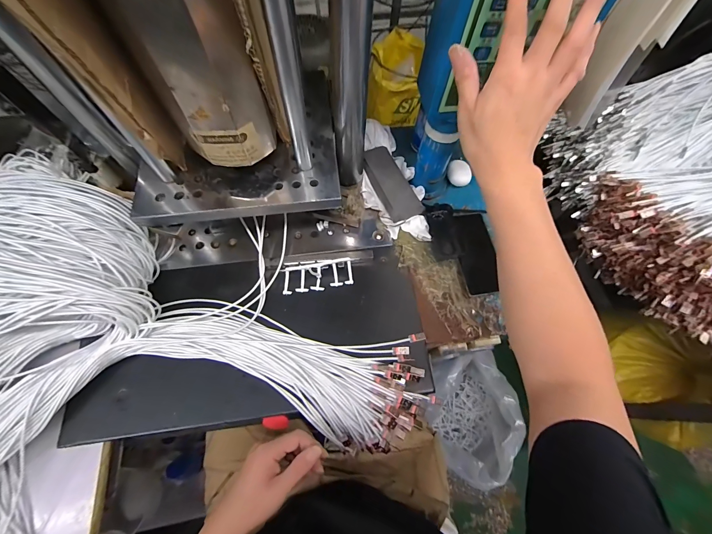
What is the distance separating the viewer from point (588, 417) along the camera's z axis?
269 millimetres

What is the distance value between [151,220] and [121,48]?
0.645ft

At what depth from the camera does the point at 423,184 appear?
576 mm

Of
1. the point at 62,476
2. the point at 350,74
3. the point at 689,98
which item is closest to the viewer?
the point at 350,74

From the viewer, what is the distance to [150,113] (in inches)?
13.96

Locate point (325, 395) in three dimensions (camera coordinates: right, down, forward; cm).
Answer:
(-4.6, 19.2, 45.1)

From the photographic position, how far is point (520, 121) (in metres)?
0.30

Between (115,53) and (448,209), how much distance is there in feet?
1.65

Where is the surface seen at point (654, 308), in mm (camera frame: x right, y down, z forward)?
(547, 75, 554)

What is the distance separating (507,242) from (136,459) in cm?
133.5

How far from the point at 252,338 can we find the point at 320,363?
4.42 inches

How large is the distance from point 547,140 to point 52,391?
41.27 inches

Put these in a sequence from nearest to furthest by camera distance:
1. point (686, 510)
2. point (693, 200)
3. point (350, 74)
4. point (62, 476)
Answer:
point (350, 74) < point (62, 476) < point (693, 200) < point (686, 510)

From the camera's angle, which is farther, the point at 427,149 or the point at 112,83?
the point at 427,149

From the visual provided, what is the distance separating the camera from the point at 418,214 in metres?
0.57

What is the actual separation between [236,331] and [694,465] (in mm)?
1817

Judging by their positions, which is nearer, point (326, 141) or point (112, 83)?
point (112, 83)

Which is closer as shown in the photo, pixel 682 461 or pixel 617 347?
pixel 617 347

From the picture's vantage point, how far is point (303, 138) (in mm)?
392

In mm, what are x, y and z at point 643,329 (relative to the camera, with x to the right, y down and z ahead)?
(795, 173, 835)

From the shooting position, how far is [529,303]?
1.103 feet

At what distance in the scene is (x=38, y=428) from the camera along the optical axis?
42.2 cm

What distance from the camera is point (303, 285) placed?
0.53m
